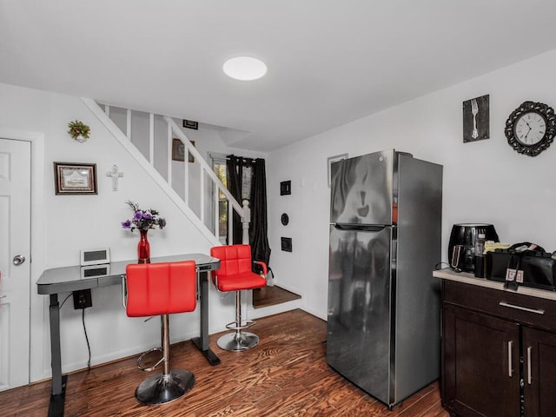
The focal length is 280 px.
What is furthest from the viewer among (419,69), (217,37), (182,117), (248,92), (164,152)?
(164,152)

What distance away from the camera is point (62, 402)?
2047mm

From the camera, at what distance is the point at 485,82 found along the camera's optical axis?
7.00ft

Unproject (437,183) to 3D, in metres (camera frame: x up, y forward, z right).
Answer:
(0.20, 2.32, 1.31)

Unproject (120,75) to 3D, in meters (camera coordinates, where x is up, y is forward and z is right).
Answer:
(1.00, 2.12, -1.18)

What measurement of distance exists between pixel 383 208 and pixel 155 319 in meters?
2.45

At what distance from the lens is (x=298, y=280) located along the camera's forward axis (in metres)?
4.09

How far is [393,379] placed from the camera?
6.54 feet

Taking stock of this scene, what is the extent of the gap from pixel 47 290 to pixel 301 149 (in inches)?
124

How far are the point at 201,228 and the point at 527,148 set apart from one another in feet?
9.50

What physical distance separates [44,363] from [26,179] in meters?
1.53

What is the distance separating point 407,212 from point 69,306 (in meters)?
2.91

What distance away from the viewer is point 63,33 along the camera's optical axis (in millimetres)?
1627

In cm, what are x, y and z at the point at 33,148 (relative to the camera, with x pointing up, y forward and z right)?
(50, 235, -203)

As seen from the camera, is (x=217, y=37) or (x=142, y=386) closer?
(x=217, y=37)

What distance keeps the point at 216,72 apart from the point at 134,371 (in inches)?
102

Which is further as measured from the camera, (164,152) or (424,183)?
(164,152)

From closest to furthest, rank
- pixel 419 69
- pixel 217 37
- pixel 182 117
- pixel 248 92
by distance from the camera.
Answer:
pixel 217 37, pixel 419 69, pixel 248 92, pixel 182 117

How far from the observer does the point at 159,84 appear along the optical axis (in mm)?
2285

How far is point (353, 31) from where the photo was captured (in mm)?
1612

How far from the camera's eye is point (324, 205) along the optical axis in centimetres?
361

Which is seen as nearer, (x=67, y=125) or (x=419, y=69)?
(x=419, y=69)

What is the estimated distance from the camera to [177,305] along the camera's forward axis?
6.64 ft
